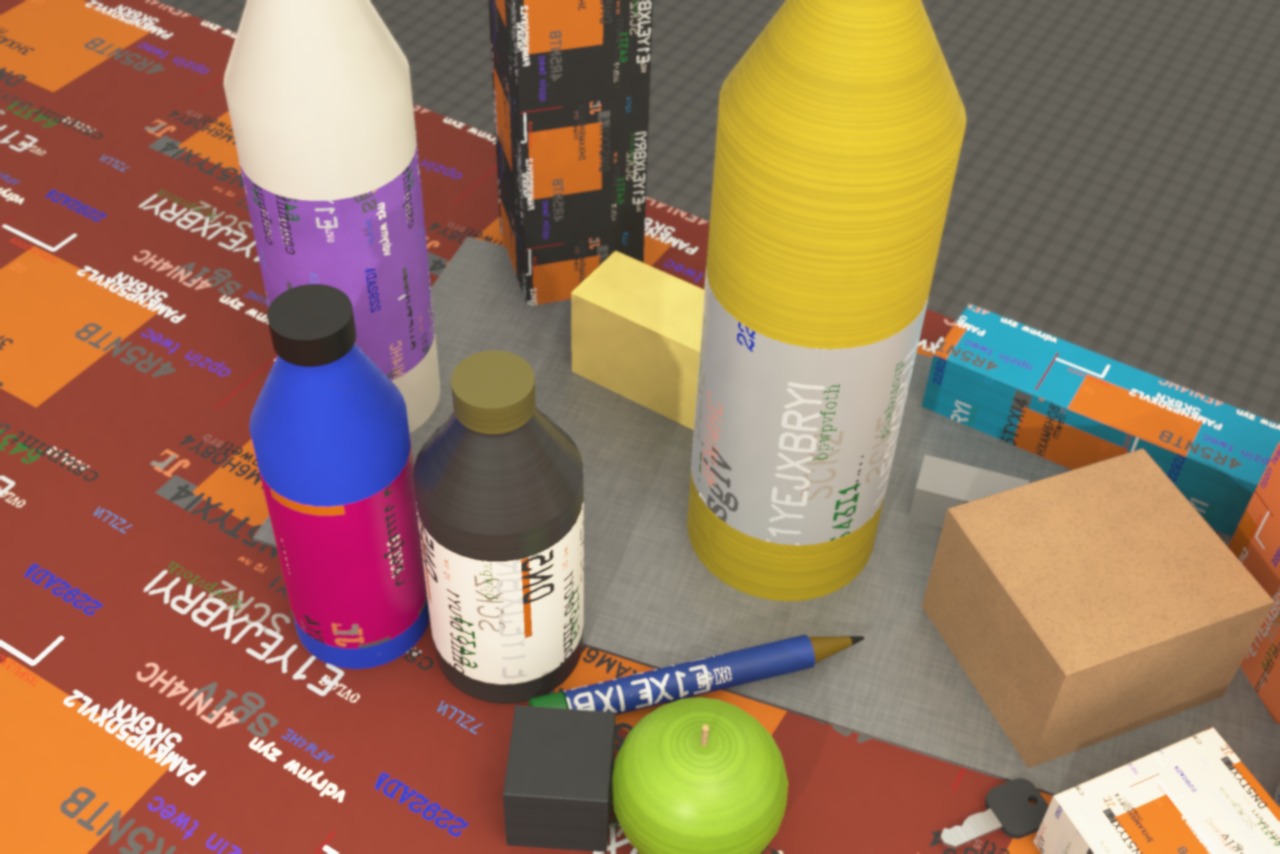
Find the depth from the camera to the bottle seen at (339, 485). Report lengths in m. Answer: 0.56 m
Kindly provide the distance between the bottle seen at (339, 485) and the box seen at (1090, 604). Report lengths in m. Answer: 0.29 m
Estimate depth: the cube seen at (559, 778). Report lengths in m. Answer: 0.56 m
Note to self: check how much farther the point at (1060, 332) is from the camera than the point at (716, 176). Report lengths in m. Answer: 1.50 m
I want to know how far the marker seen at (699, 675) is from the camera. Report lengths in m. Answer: 0.63 m
